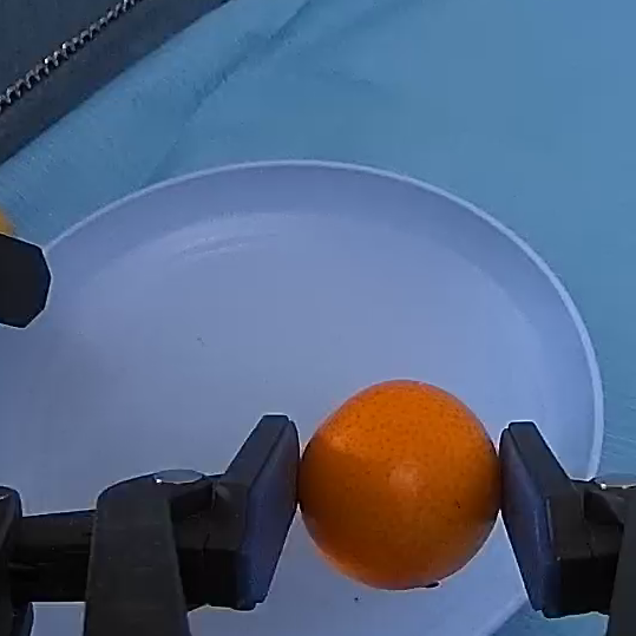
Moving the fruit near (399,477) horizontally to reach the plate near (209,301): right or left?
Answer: left
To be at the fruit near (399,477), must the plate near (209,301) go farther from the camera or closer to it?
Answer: closer
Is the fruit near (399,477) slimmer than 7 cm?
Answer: yes
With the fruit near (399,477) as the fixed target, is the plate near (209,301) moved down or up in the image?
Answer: down
